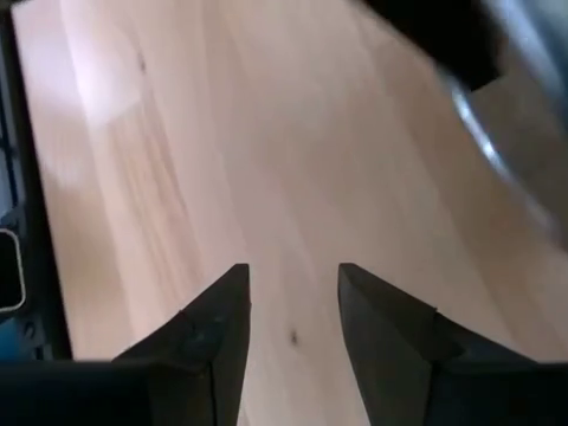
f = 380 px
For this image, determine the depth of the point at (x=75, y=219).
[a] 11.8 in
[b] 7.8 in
b
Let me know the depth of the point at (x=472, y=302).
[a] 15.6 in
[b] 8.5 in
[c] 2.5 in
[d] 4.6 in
d
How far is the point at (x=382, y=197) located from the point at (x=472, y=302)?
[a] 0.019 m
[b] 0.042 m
b
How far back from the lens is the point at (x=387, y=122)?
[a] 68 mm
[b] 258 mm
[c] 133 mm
c
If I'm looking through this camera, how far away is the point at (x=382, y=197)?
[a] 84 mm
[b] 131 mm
b
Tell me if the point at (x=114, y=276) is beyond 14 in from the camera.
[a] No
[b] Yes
a
